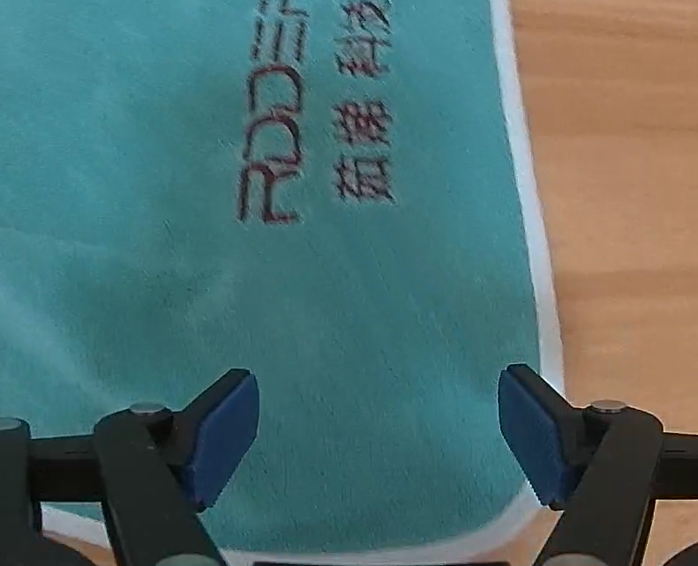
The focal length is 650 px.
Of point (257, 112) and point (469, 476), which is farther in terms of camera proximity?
point (257, 112)

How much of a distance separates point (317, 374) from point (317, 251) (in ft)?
0.122

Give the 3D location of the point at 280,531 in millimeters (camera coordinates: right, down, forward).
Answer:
(-20, 70, 178)

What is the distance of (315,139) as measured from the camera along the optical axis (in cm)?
21.3

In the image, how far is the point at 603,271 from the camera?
203mm

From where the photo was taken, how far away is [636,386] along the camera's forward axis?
7.62 inches

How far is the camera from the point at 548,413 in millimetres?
109

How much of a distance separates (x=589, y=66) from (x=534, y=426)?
0.160m

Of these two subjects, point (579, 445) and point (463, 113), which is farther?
point (463, 113)

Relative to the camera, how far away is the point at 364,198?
0.207 m

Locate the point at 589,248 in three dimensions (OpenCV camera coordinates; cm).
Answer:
(7.7, -1.1, 20.5)

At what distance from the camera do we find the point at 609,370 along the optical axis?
195 millimetres

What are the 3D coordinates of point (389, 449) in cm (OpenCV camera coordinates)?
(1.1, 4.7, 18.6)

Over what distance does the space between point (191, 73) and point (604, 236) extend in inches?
5.91

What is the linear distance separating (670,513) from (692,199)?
10.8cm

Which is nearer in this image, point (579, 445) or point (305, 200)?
point (579, 445)

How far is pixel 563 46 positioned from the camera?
0.225m

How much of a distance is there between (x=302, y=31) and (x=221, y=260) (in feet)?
0.289

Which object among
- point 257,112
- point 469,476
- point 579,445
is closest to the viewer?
point 579,445

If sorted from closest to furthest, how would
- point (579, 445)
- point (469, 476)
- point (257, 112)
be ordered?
1. point (579, 445)
2. point (469, 476)
3. point (257, 112)

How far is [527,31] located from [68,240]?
0.582 feet

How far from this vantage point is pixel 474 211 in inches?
8.12

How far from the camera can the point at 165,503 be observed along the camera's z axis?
74 millimetres
